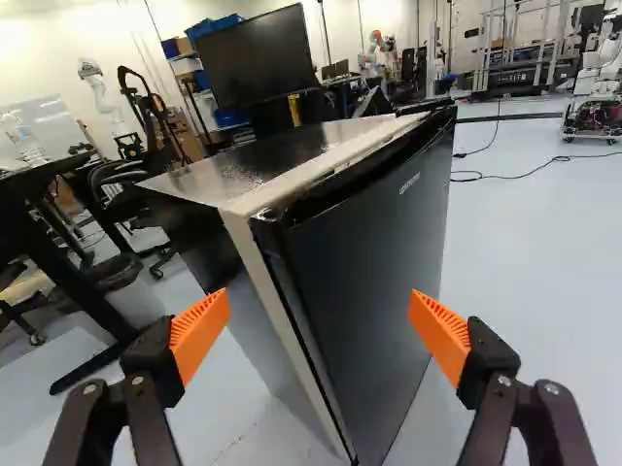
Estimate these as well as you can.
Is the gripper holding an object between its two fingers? No, it is not.
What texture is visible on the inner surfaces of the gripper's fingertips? The inner surfaces of the fingertips bear a series of fine, parallel ridges.
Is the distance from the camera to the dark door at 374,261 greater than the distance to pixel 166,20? No
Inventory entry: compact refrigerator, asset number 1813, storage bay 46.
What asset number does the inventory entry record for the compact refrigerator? The inventory entry records the asset number as 1813.
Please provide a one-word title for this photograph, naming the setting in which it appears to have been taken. Laboratory
